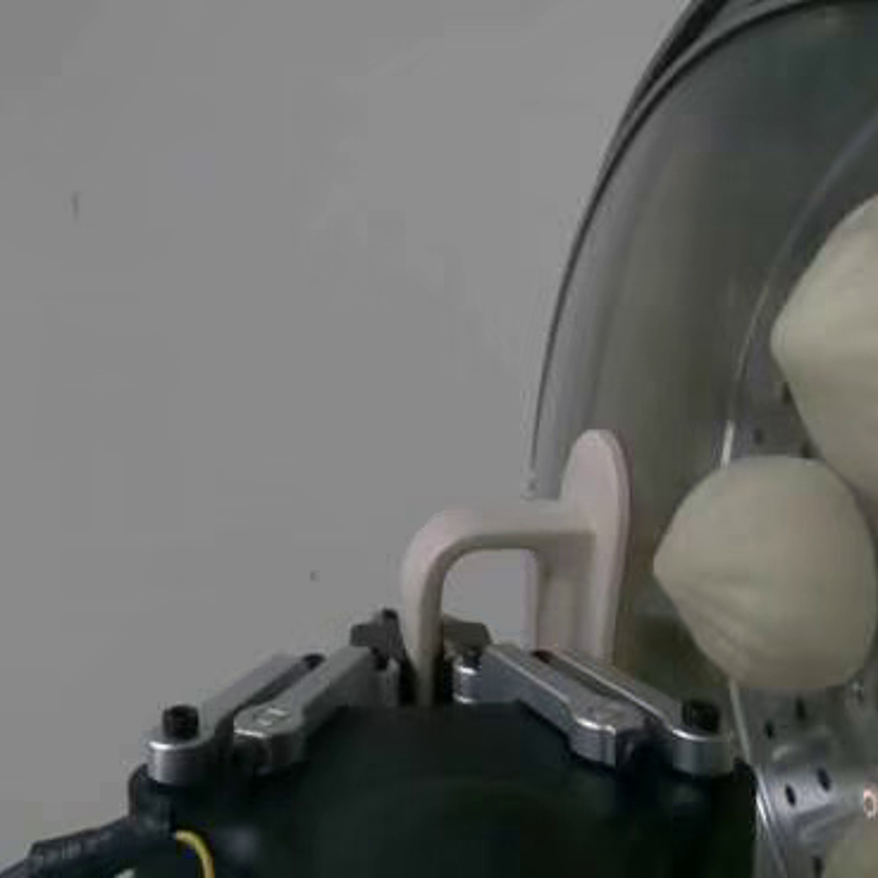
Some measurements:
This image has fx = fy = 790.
Q1. I'd like to know the width of the steamed baozi.
1: 11.7 centimeters 2: 3.7 centimeters 3: 6.6 centimeters 4: 2.1 centimeters
A1. 3

